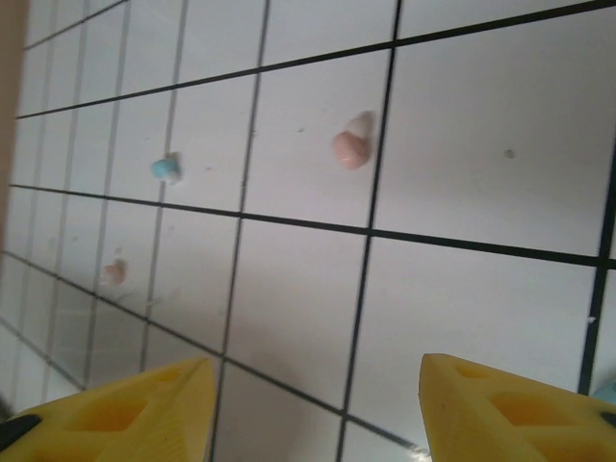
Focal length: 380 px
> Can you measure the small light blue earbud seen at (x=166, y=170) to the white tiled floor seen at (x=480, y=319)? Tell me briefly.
Best guess: 24.9 cm.
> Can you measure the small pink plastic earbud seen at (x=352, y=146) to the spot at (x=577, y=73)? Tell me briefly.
Best guess: 9.9 cm.
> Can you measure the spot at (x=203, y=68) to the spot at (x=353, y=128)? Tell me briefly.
Best guess: 15.4 cm.
